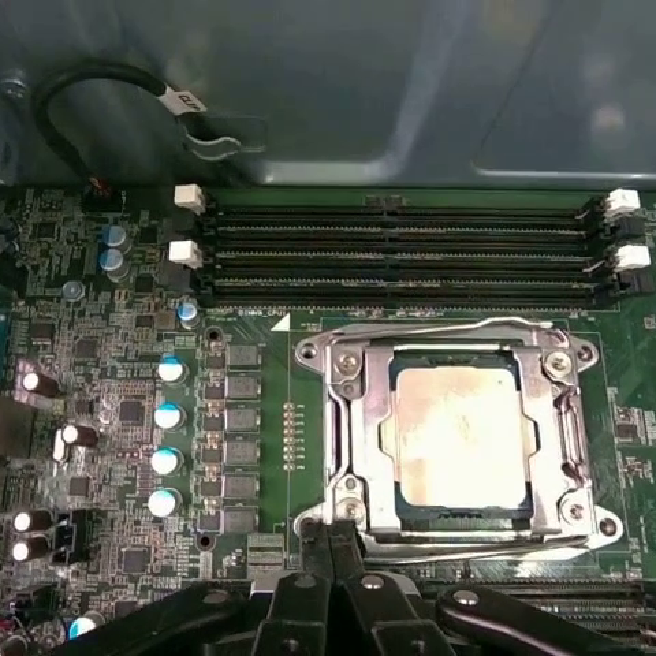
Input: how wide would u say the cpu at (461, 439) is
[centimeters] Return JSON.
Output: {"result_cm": 4.4}
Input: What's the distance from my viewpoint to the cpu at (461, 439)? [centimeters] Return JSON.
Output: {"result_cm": 16.8}
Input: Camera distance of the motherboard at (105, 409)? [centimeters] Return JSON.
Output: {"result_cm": 17.8}
